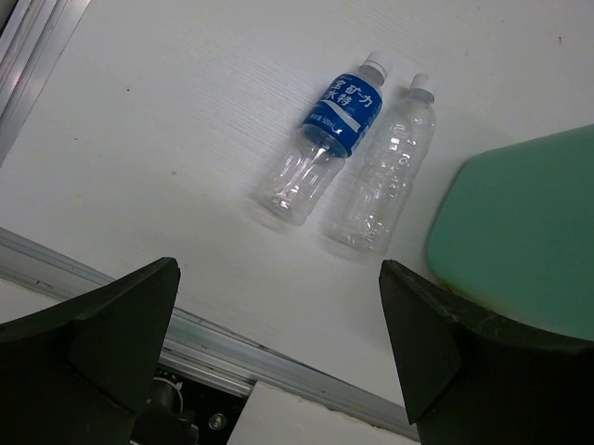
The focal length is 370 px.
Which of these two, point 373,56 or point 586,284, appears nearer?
point 586,284

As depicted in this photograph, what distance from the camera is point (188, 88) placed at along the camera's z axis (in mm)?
397

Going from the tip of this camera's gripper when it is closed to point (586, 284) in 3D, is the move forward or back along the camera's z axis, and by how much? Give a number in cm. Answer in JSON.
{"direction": "forward", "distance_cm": 9.3}

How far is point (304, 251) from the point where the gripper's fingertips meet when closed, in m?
0.288

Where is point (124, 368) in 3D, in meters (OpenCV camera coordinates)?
(-0.048, 0.041, 0.104)

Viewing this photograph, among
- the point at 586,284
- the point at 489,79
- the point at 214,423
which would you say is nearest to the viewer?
the point at 586,284

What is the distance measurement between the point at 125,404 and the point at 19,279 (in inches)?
14.66

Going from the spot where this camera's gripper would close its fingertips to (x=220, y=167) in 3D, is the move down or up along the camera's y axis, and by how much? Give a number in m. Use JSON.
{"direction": "up", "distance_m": 0.083}

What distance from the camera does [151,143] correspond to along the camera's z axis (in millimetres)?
395

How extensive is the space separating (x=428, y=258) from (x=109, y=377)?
423 mm

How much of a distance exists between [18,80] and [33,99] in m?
0.024

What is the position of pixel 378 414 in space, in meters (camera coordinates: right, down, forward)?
(0.115, 0.247, 0.472)

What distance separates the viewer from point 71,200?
0.386m

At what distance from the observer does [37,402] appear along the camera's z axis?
0.069 metres

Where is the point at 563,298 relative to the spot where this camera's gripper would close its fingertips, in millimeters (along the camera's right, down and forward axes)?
(203, 35, 110)

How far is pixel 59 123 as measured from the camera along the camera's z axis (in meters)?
0.378

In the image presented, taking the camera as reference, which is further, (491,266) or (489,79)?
(489,79)

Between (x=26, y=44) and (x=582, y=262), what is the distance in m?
0.530

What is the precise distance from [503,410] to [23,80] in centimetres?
47.3

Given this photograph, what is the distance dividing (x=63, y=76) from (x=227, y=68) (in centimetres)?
17.0

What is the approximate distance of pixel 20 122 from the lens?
372 mm

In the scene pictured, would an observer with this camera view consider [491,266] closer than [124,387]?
No

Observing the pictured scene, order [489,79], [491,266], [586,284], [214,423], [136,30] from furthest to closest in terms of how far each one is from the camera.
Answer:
[489,79], [214,423], [136,30], [491,266], [586,284]

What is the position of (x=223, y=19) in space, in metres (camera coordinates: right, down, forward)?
(-0.073, -0.227, 0.397)

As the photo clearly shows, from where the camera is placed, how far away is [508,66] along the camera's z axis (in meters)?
0.464

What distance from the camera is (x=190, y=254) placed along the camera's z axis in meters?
0.413

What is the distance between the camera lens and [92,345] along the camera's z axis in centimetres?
8.7
